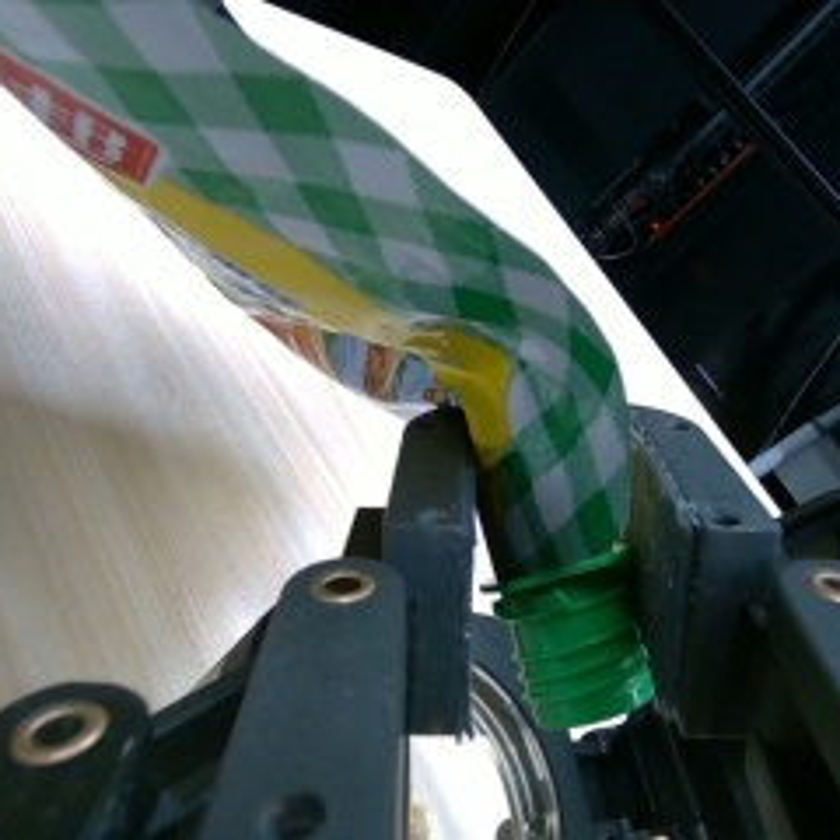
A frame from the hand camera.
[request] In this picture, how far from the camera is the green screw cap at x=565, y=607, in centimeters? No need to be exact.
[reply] 9 centimeters.
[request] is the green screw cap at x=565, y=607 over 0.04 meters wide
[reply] No.
